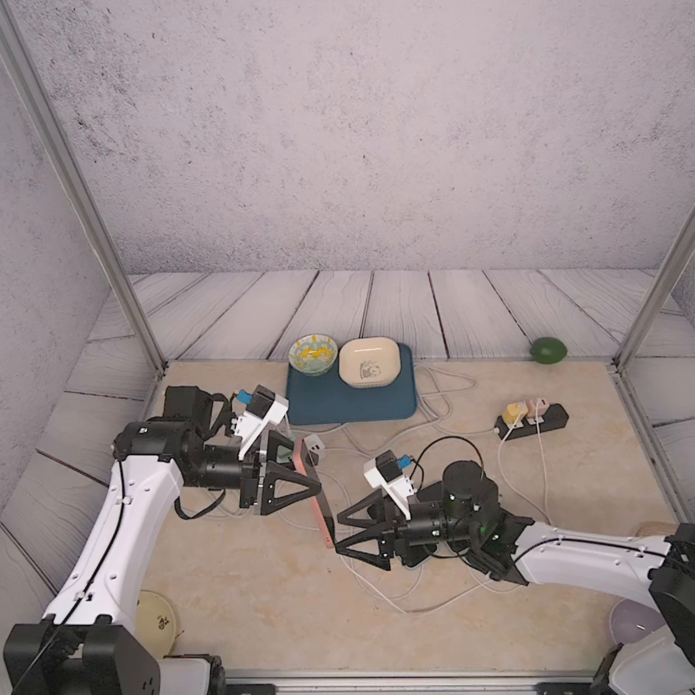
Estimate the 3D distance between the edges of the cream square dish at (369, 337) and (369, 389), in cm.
13.8
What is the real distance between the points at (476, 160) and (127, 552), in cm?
85.1
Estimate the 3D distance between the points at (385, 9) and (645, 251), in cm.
70.0
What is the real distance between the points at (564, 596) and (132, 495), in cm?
73.8
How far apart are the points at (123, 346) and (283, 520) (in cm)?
54.8
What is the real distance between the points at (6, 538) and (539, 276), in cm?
110.3
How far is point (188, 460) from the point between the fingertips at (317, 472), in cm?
17.6
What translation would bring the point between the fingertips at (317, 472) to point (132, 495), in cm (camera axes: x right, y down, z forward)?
-16.9, -0.4, -17.4
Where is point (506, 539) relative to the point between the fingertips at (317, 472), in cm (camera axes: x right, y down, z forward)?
24.7, 8.2, -3.3
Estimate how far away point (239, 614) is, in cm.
84.5
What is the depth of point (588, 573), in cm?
53.6
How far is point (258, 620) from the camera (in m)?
0.839
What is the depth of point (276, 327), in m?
1.200
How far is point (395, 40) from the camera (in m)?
0.766
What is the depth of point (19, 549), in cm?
77.3
